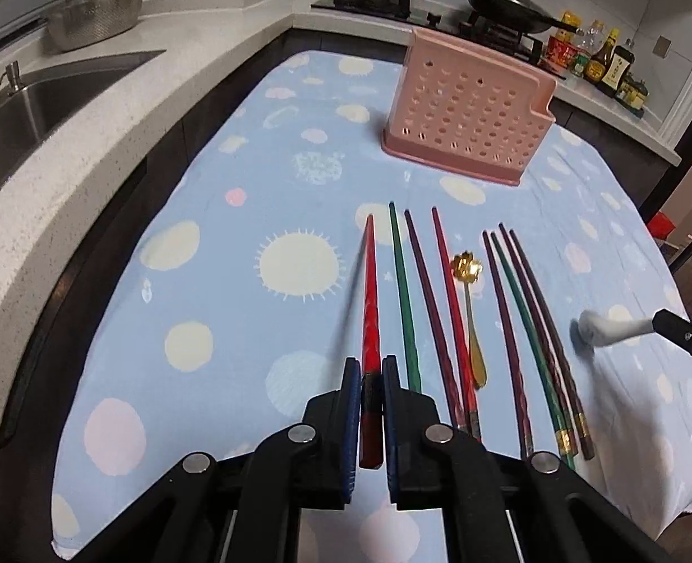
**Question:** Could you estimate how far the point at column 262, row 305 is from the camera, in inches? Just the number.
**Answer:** 9.3

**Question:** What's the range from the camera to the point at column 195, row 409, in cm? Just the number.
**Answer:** 18.4

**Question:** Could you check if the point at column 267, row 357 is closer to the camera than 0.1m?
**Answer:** no

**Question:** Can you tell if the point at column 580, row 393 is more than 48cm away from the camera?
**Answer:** no

